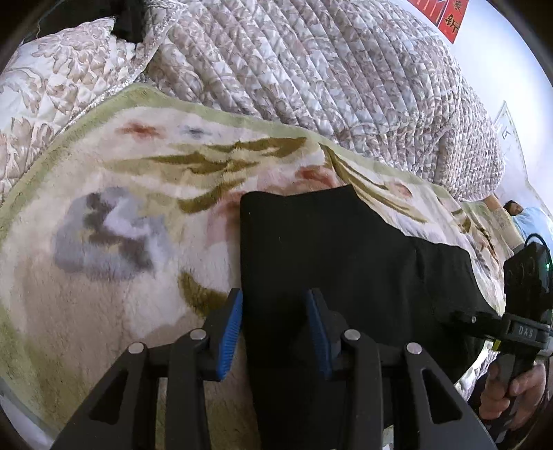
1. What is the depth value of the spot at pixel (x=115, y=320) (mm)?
Around 84 mm
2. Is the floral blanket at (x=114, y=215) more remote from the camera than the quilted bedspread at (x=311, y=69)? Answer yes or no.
No
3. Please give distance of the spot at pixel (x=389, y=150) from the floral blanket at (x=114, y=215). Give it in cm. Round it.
Around 62 cm
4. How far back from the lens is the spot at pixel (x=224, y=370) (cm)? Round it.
Around 7 cm
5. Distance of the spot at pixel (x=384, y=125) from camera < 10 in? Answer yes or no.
No
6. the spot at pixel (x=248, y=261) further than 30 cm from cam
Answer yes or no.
No
